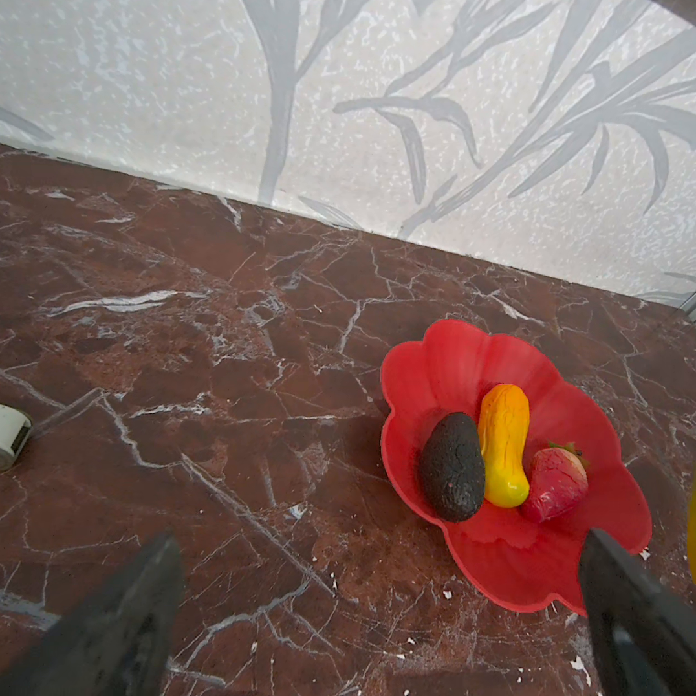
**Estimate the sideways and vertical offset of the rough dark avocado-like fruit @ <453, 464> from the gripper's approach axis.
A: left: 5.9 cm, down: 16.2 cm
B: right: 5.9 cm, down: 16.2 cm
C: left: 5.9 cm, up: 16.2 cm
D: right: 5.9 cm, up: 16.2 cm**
B: right: 5.9 cm, down: 16.2 cm

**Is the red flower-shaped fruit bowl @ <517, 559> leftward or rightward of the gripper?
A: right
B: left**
A: right

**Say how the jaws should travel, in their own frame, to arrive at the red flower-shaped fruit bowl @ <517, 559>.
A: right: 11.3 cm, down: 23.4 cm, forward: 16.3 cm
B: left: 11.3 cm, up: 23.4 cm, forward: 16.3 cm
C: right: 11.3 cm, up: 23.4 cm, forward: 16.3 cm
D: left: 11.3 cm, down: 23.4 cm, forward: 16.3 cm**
A: right: 11.3 cm, down: 23.4 cm, forward: 16.3 cm

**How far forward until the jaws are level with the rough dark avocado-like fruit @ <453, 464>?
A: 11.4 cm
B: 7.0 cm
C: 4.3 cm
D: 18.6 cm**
D: 18.6 cm

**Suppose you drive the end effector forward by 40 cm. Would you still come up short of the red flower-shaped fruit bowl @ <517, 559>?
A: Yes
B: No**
B: No

